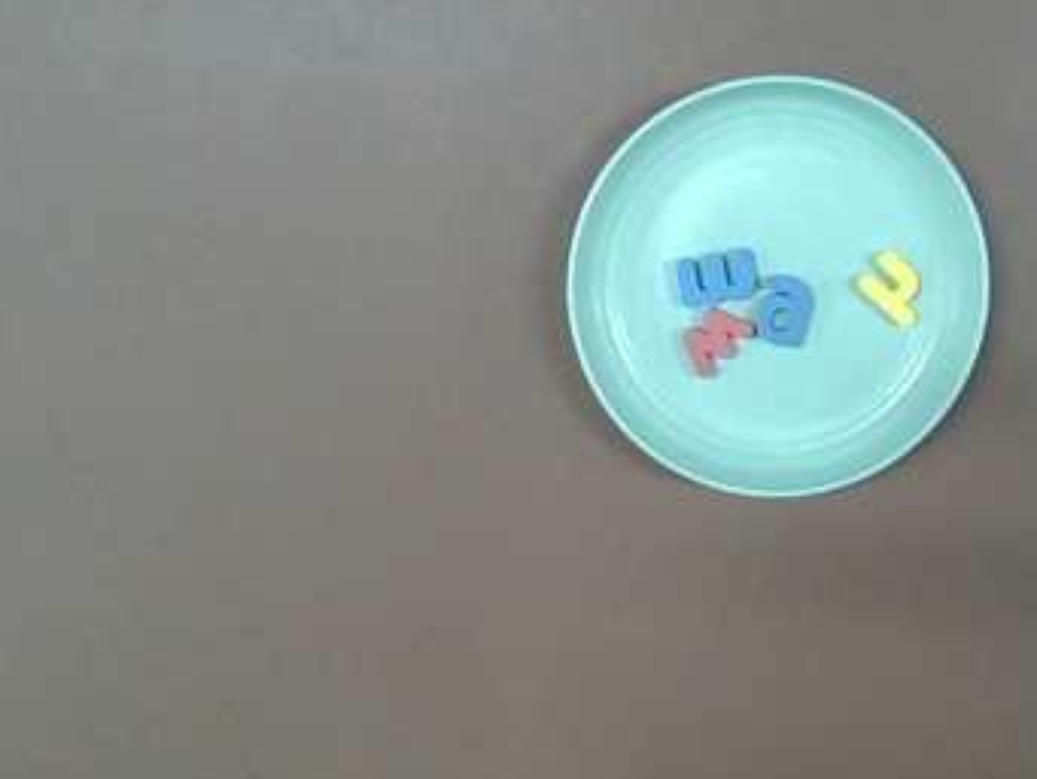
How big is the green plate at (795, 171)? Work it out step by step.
Real span ≈ 19.9 cm
Edge pixels: (570, 286), (989, 286)
Apparent span = 989 - 570 = 419 px
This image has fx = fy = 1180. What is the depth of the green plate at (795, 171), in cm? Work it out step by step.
Distance from the camera = focal length * real span / apparent span = 1180 * 19.9 / 419 = 56.0 cm
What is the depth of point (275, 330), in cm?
59.1
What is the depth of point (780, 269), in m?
0.58
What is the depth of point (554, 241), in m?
0.58
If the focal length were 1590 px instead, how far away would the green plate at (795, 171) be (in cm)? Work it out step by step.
Distance from the camera = focal length * real span / apparent span = 1590 * 19.9 / 419 = 75.5 cm
